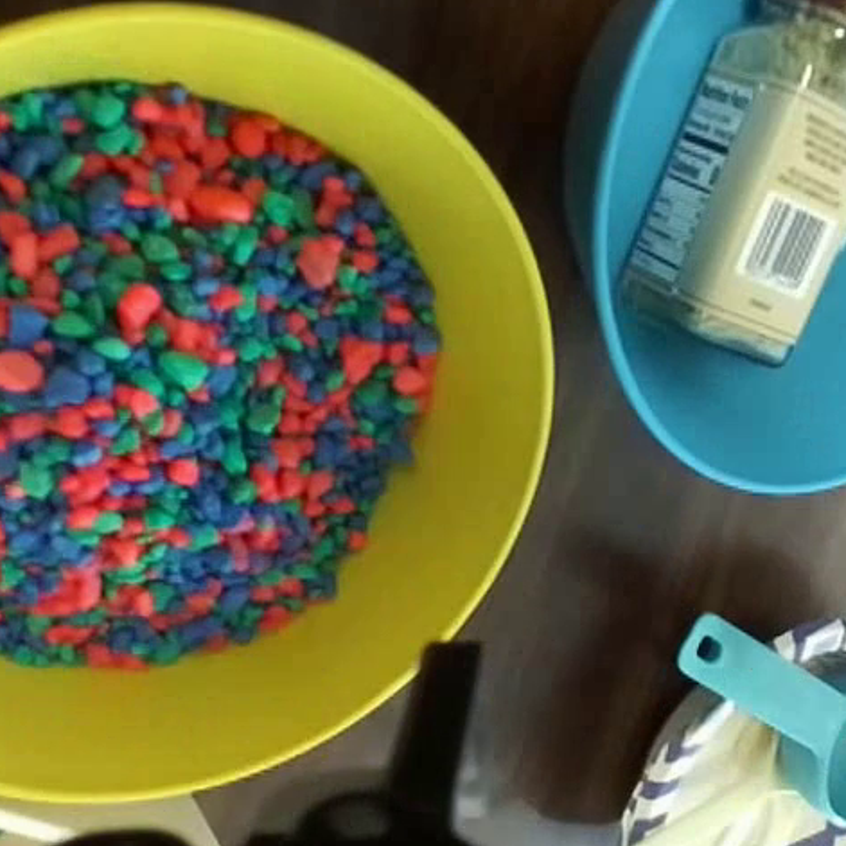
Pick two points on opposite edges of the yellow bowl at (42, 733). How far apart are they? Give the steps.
Actual size ≈ 17.2 cm
Opposite edges: (119, 6), (119, 798)
Size in the image = 798 - 6 = 792 px
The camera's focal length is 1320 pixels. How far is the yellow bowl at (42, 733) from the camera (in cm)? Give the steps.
Depth = focal length · actual size / size in the image = 1320 · 17.2 / 792 = 28.7 cm
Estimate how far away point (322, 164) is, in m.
0.300
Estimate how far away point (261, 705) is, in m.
0.329
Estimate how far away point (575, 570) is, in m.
0.441
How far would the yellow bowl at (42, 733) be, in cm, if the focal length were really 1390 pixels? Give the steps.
Depth = focal length · actual size / size in the image = 1390 · 17.2 / 792 = 30.2 cm
